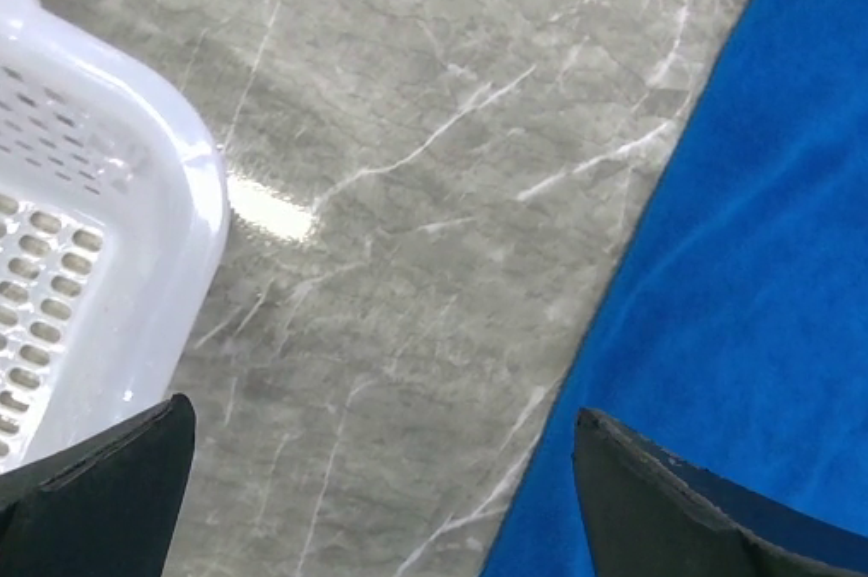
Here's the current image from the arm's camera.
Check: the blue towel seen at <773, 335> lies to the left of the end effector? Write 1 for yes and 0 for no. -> 0
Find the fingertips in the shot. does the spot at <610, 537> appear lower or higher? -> lower
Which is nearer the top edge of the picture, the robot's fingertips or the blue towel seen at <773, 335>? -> the blue towel seen at <773, 335>
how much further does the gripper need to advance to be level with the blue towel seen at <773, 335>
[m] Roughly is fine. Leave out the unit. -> 0.13
